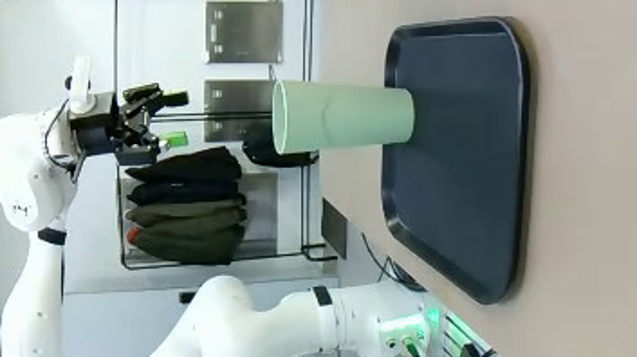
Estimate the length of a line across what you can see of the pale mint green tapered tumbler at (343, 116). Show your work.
Real size ≈ 7.1 cm
Opposite edges: (343, 85), (343, 146)
Apparent size = 146 − 85 = 61 px
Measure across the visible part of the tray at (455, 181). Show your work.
Real size ≈ 26.4 cm
Opposite edges: (451, 281), (459, 23)
Apparent size = √((459 − 451)² + (281 − 23)²) = 258 px
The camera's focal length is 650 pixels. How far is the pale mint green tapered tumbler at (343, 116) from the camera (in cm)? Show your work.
Distance from the camera = focal length × real size / apparent size = 650 × 7.1 / 61 = 75.7 cm
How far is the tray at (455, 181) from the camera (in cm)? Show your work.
Distance from the camera = focal length × real size / apparent size = 650 × 26.4 / 258 = 66.5 cm
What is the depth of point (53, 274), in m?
0.918
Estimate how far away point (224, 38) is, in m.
4.194
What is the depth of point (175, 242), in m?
4.113
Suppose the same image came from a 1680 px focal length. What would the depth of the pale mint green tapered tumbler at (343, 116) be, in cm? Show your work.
Distance from the camera = focal length × real size / apparent size = 1680 × 7.1 / 61 = 195.5 cm
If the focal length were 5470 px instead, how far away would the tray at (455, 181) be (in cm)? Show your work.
Distance from the camera = focal length × real size / apparent size = 5470 × 26.4 / 258 = 559.7 cm
